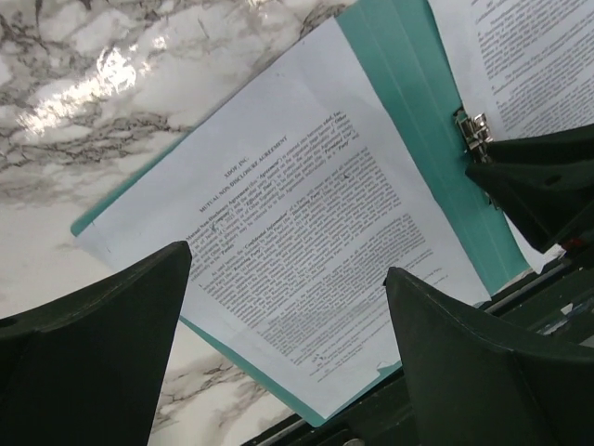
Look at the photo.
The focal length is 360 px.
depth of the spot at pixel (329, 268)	30.0 cm
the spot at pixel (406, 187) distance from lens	28.9 cm
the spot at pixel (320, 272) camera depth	29.9 cm
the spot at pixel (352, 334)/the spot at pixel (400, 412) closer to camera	The spot at pixel (352, 334)
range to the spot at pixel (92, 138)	21.5 cm
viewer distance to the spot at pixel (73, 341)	7.8 cm
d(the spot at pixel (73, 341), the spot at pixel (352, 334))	28.7 cm
